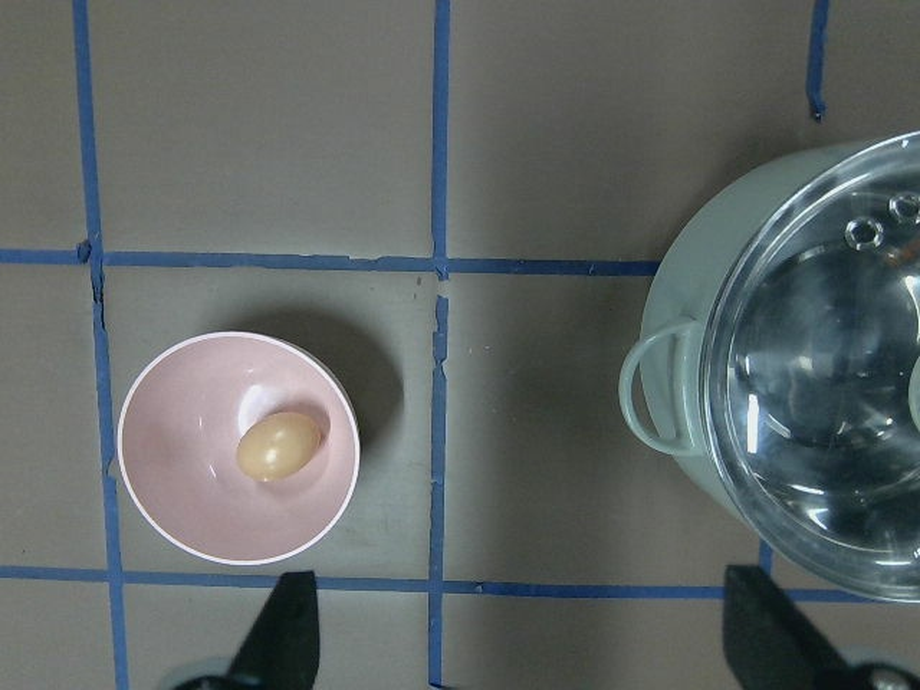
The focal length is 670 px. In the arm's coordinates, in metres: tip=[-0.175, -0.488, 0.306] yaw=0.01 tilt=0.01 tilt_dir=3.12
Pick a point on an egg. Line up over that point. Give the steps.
Egg: at (279, 444)
Spot straight below the gripper: (490, 378)
Gap right in the image ~ -0.140 m
Gap up in the image ~ -0.036 m
Image right, in the arm's axes = (cos(yaw), sin(yaw)) = (cos(0.01), sin(0.01)) = (1.000, 0.010)
Image up, in the arm's axes = (-sin(yaw), cos(yaw)) = (-0.010, 1.000)
Move = gap right * image right + gap up * image up = -0.140 * (1.000, 0.010) + (-0.036) * (-0.010, 1.000) = (-0.140, -0.037) m
Target = tip + move = (-0.175, -0.488) + (-0.140, -0.037) = (-0.315, -0.525) m
Length of the move = sqrt((-0.140)**2 + (-0.037)**2) = 0.145 m
Lined up to begin with (within 0.02 m)? 0.145 >= 0.02, so no
